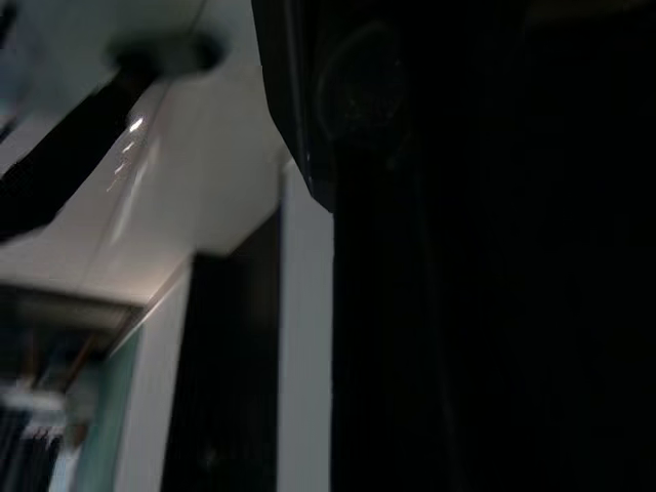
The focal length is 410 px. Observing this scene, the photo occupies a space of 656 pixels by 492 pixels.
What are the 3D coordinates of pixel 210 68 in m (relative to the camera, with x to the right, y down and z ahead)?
(-0.267, -0.411, 0.897)

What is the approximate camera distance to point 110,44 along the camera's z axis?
0.878 meters

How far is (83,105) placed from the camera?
814 mm

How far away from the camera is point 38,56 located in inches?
35.34

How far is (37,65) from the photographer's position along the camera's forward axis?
3.000 ft

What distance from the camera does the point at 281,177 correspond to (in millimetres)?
1130

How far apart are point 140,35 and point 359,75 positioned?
99.2 cm

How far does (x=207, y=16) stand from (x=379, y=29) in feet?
3.031

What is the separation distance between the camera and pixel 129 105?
0.851 m

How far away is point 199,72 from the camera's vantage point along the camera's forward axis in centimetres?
89.3

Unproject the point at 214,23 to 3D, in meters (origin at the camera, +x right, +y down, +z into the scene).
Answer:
(-0.244, -0.483, 0.846)

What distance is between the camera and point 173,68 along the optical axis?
87.1 centimetres

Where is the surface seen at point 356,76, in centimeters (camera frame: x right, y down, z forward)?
(0.5, -3.3, 7.6)

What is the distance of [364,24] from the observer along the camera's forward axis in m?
0.074
